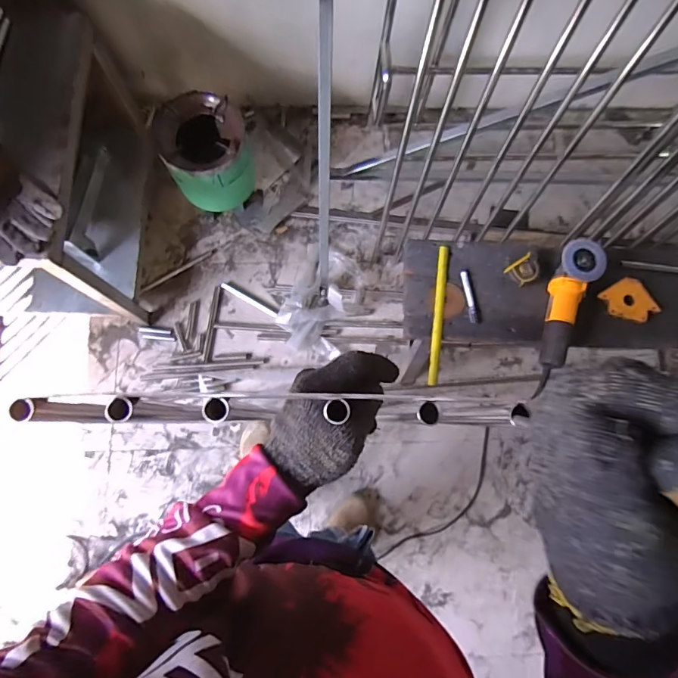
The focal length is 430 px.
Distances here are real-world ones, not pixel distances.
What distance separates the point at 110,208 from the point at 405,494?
3.946ft

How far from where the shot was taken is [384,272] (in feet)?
4.66

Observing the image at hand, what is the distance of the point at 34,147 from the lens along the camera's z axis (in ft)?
2.95

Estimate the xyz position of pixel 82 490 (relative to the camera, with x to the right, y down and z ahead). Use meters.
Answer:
(-0.726, 0.429, 1.225)

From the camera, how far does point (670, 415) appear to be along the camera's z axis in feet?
0.51

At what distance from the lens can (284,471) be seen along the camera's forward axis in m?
0.35

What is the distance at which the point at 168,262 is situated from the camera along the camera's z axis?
1.38 meters

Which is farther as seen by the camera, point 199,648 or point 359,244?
point 359,244

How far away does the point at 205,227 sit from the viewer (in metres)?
1.41

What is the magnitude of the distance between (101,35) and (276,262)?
0.77 metres

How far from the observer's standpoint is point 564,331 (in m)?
0.95

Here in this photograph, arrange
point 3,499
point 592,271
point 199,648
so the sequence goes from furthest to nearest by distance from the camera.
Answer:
point 3,499 → point 592,271 → point 199,648

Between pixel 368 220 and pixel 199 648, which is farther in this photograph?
pixel 368 220

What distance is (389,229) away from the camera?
144.2 centimetres

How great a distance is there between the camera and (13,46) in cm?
91.4

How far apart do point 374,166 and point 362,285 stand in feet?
1.24

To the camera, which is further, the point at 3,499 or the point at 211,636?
the point at 3,499

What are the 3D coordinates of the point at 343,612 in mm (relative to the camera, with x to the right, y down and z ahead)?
(3, 207, 328)

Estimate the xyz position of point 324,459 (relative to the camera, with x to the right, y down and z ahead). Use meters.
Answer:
(-0.012, 0.096, 0.344)

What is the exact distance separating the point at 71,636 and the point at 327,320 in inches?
43.57

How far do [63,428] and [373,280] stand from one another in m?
1.03

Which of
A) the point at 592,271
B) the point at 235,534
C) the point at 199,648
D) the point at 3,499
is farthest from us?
the point at 3,499

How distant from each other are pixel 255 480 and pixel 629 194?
1.19 meters
